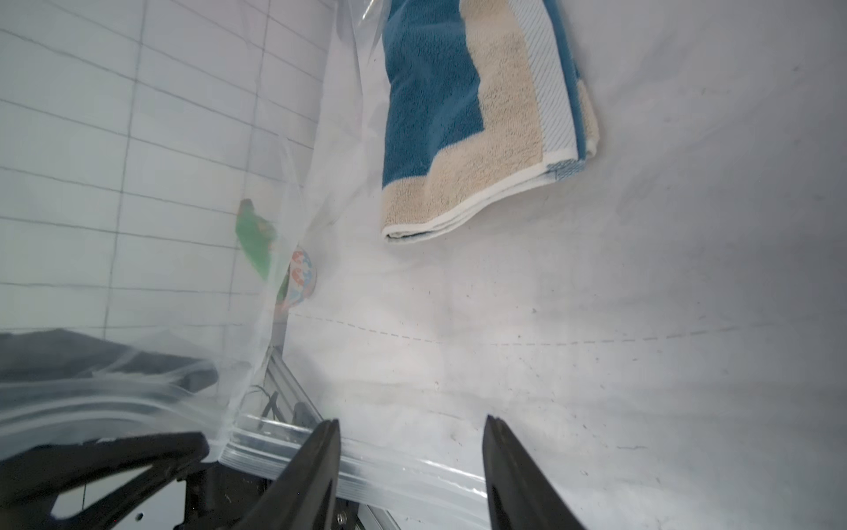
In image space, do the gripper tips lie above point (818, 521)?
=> Yes.
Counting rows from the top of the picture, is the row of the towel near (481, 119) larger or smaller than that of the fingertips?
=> The row number is smaller for the towel near (481, 119).
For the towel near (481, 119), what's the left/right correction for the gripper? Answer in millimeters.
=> Probably 46 millimetres right.
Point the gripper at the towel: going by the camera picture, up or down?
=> Move up in the image.
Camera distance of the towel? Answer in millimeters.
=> About 215 millimetres from the camera.
